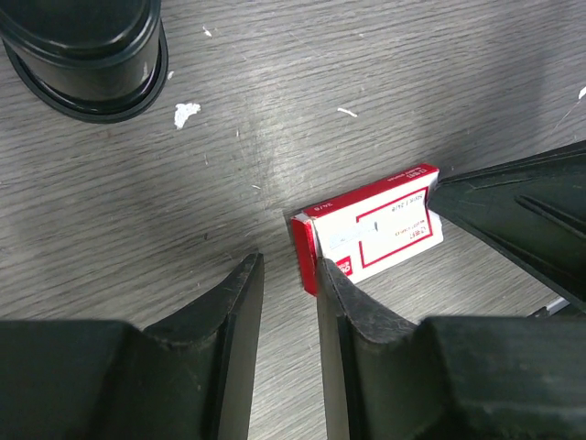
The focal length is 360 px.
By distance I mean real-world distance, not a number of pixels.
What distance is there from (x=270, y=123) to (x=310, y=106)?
1.8cm

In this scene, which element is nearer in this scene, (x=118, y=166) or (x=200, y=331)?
(x=200, y=331)

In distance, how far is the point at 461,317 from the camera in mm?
36

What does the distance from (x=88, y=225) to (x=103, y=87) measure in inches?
2.61

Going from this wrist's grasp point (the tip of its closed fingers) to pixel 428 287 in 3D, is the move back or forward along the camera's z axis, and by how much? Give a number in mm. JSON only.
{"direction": "forward", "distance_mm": 53}

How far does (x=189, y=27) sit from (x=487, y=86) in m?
0.142

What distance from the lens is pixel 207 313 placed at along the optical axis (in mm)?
85

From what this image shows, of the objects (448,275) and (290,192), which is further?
(448,275)

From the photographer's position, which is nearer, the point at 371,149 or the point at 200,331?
the point at 200,331

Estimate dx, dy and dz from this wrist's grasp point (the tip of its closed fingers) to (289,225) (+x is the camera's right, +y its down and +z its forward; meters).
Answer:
(0.001, -0.015, 0.003)

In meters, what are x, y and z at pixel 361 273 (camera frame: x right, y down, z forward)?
(0.031, 0.023, 0.163)

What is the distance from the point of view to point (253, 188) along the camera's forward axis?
0.463 ft

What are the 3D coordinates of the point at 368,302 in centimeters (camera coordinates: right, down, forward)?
(2.0, 2.1, 9.4)

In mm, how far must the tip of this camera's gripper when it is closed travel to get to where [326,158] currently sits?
46

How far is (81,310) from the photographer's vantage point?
12.8 centimetres

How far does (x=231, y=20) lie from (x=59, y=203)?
83 mm

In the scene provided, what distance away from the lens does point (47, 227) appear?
11.6cm

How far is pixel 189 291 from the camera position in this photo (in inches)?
5.64

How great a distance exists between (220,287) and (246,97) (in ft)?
0.226

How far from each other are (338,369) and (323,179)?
8.9cm

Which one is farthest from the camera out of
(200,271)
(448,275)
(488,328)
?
(448,275)

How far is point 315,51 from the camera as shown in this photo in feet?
0.442

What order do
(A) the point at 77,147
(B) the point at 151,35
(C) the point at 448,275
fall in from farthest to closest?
1. (C) the point at 448,275
2. (A) the point at 77,147
3. (B) the point at 151,35

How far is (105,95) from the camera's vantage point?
0.248 ft

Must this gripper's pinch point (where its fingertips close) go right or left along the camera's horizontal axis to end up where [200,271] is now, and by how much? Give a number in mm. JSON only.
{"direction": "left", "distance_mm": 35}

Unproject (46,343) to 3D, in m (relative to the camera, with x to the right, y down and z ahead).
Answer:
(-0.023, 0.011, 0.033)

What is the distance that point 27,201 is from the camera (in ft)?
0.366
